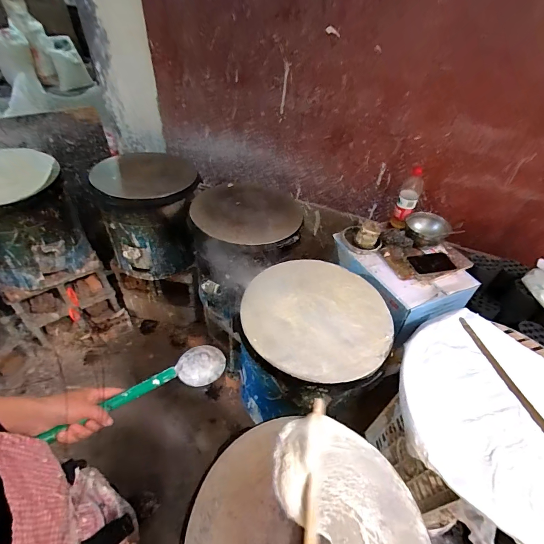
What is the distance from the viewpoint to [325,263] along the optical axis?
93.0 centimetres

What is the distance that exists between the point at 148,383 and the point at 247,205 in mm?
724

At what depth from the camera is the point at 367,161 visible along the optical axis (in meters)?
1.36

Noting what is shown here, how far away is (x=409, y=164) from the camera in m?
1.27

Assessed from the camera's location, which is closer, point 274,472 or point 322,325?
point 274,472

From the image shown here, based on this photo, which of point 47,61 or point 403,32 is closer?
point 403,32

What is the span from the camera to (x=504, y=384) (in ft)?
2.39

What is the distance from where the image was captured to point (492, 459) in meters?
0.62

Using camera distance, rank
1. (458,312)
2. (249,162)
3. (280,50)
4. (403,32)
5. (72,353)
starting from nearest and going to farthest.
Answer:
1. (458,312)
2. (403,32)
3. (280,50)
4. (72,353)
5. (249,162)

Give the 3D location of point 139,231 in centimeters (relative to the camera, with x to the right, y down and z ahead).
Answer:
(-48.4, -14.9, 116.6)

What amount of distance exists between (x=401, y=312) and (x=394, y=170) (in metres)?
0.67

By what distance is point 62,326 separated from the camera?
140.9cm

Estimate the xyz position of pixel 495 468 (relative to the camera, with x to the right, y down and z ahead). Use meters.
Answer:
(0.429, 0.376, 0.611)

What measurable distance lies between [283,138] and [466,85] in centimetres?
74.4

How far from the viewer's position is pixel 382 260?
3.472ft

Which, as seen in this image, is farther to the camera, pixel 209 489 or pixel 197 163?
pixel 197 163

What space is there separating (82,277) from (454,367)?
1.42 m

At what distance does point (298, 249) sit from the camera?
5.685ft

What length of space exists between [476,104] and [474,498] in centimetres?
112.1

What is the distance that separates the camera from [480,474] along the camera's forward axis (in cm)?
60.4

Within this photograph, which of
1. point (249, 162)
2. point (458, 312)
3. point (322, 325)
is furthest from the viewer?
point (249, 162)

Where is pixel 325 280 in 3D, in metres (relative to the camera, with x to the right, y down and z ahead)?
(0.144, 0.022, 0.860)

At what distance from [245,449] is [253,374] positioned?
25.9 centimetres
